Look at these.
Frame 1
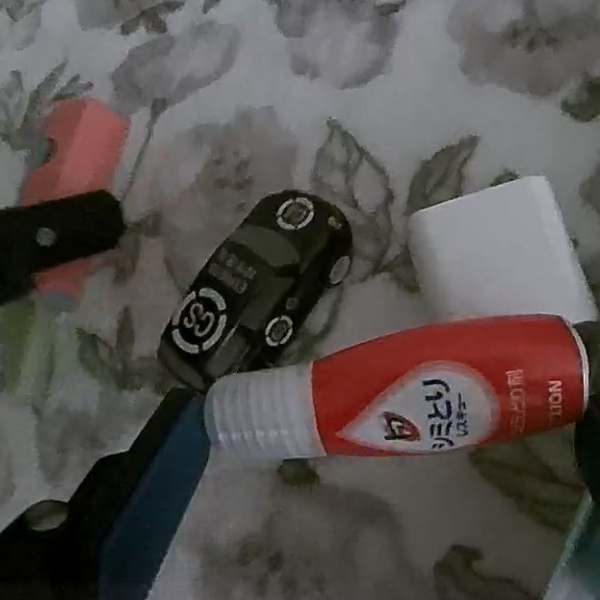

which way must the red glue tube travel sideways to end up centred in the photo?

left

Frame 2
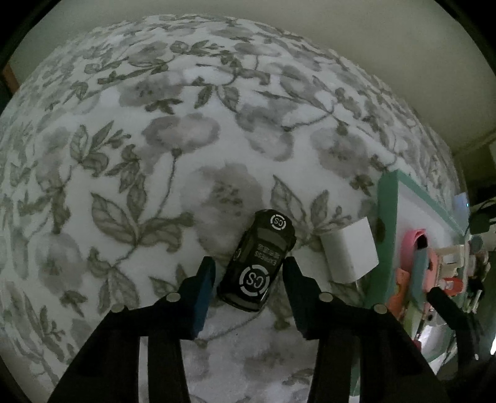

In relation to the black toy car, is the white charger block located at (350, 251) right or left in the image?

right

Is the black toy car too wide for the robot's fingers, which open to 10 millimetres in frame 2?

yes

